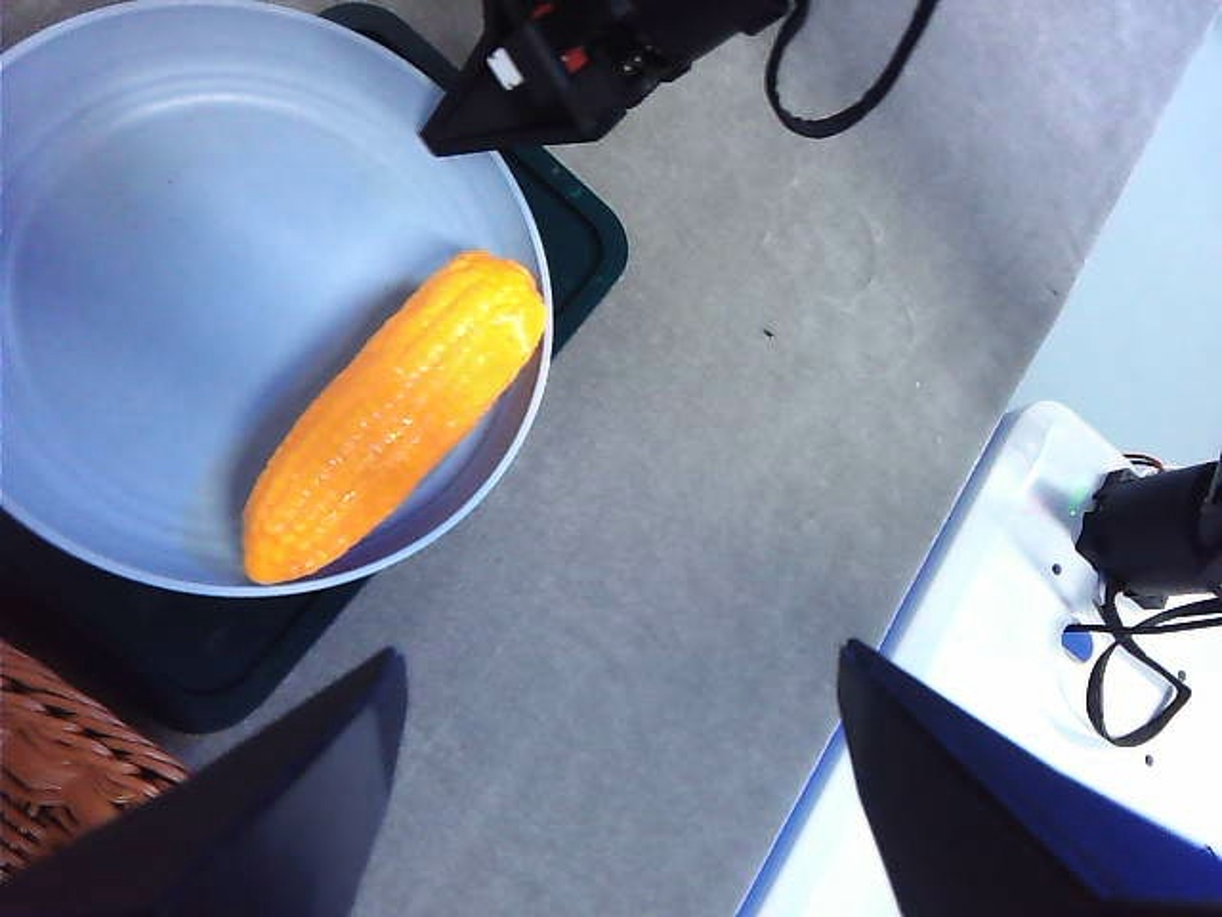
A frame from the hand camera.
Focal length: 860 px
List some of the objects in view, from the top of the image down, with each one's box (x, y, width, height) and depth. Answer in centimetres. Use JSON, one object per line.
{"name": "blue plate", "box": [0, 2, 552, 594], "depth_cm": 33.4}
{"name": "dark green tray", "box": [0, 4, 628, 728], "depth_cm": 30.5}
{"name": "yellow toy corn", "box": [244, 252, 302, 331], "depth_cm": 29.9}
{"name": "brown wicker basket", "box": [0, 640, 187, 241], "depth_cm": 25.3}

